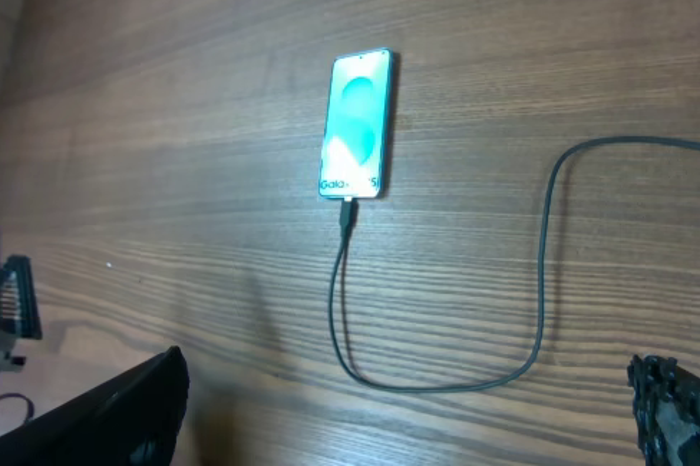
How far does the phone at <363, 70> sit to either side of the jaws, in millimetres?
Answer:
left: 49 mm
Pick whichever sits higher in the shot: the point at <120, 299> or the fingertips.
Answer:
the point at <120, 299>
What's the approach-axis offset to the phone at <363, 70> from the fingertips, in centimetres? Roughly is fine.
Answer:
40 cm
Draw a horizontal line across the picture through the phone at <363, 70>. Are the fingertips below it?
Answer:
yes
